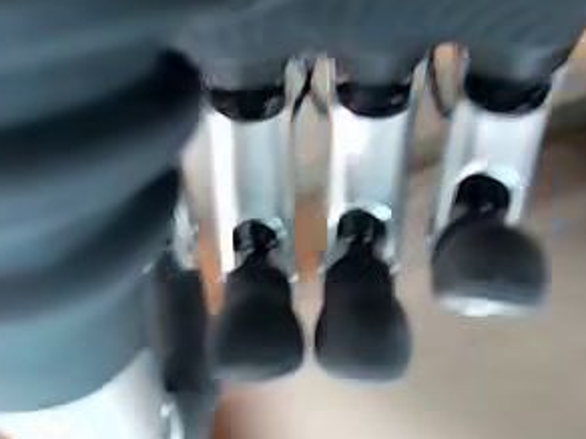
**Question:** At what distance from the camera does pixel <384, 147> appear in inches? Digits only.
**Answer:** 5.2

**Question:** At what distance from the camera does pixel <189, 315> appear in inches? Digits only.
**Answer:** 4.9

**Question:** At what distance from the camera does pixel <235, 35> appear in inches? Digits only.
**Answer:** 3.5

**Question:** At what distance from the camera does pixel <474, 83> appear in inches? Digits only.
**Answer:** 4.7

